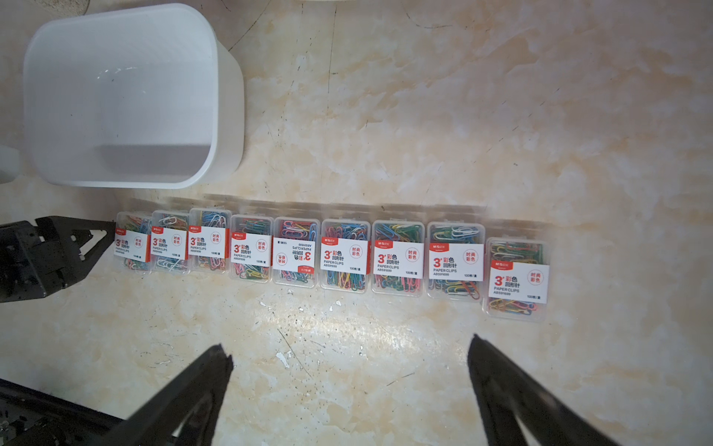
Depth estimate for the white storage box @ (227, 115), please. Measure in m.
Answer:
0.256m
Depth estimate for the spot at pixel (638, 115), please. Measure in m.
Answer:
0.224m
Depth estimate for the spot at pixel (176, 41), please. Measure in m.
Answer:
0.283m
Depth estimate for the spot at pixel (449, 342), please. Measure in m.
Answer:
0.265m
